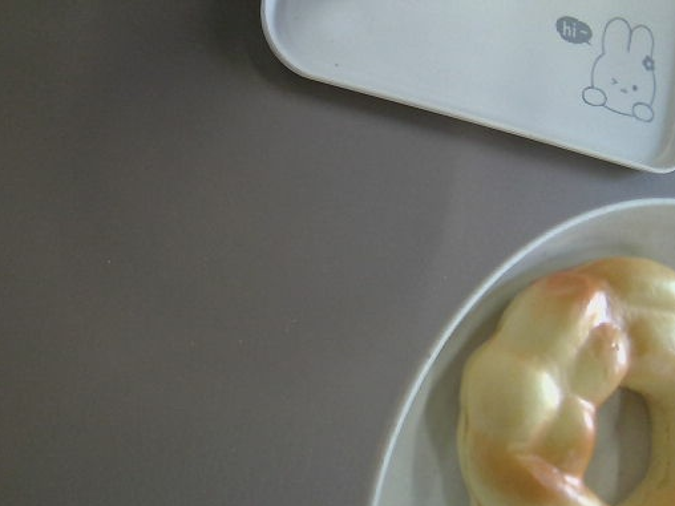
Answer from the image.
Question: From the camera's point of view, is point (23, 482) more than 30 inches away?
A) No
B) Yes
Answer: A

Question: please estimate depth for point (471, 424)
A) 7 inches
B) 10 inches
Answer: A

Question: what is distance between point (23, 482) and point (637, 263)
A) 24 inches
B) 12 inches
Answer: B

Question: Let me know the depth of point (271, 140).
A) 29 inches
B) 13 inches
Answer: B

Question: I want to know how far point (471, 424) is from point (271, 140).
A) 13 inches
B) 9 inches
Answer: B

